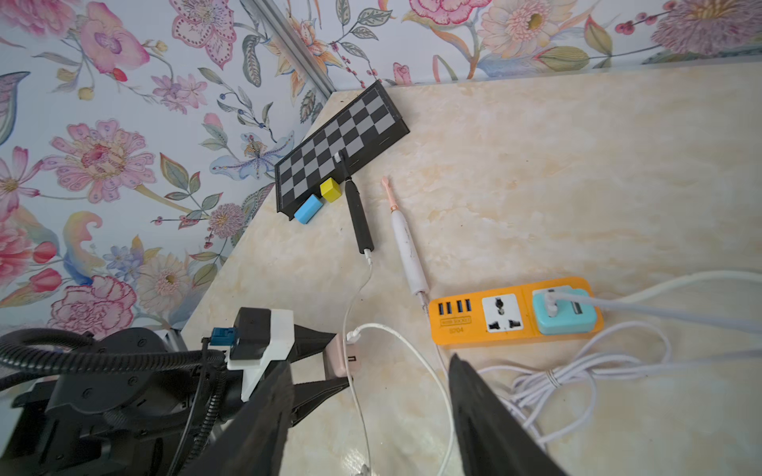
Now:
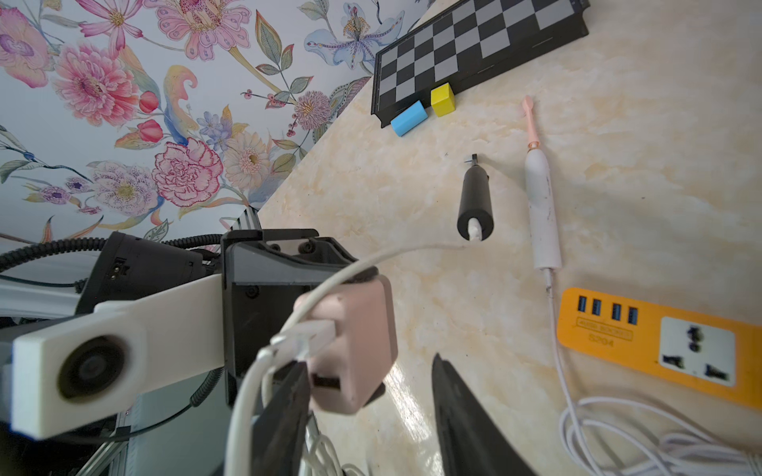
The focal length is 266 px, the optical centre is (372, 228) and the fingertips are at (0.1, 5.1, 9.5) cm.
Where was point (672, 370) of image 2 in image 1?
[495, 332]
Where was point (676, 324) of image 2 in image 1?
[489, 300]
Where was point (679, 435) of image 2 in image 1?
[518, 379]
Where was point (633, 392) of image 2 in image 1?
[488, 360]
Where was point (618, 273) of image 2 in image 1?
[462, 279]
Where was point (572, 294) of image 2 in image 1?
[434, 304]
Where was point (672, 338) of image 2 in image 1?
[489, 311]
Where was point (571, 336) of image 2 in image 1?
[440, 335]
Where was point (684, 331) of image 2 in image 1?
[494, 303]
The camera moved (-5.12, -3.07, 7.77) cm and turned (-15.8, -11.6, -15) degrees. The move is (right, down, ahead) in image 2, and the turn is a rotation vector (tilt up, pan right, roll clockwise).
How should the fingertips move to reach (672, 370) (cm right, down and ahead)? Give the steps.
Same point in image 1: (495, 332)
Lens distortion: small
Without the rotation = (495, 332) rotated by (15.8, 11.6, 15) degrees = (529, 296)
Parallax in x = 529 − 672 = -143 px
Pixels from centre = 529 − 372 = 157 px
Depth = (focal length × move right − pixels from centre × move ahead) / parallax = (266 × (-5.12) − 157 × 7.77) / (-143) = (-1361.92 − 1219.89) / (-143) = -2581.81 / (-143) = 18.1 cm
Right of the camera ≈ 20.4 cm
Down from the camera ≈ 9.1 cm
Offset = (right, down, depth) − fingertips = (20.4, 9.1, 18.1) − (0.1, 5.1, 9.5) = (20.3, 4.0, 8.6) cm
Would the fingertips close on that exact spot? no
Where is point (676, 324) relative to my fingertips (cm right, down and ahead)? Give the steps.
Same point in image 1: (489, 300)
Lens distortion: small
Without the rotation = (489, 300) rotated by (15.8, 11.6, 15) degrees = (536, 265)
Parallax in x = 536 − 676 = -140 px
Pixels from centre = 536 − 372 = 164 px
Depth = (focal length × move right − pixels from centre × move ahead) / parallax = (266 × (-5.12) − 164 × 7.77) / (-140) = (-1361.92 − 1274.28) / (-140) = -2636.2 / (-140) = 18.8 cm
Right of the camera ≈ 21.5 cm
Down from the camera ≈ 6.4 cm
Offset = (right, down, depth) − fingertips = (21.5, 6.4, 18.8) − (0.1, 5.1, 9.5) = (21.4, 1.3, 9.3) cm
Would the fingertips close on that exact spot? no
